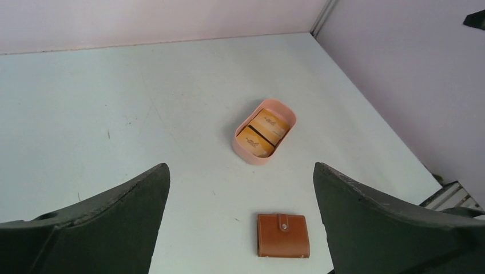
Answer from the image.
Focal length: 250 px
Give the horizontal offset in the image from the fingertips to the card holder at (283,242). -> right 3.1 in
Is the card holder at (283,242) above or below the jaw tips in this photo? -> below
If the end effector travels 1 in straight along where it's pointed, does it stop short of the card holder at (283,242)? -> yes
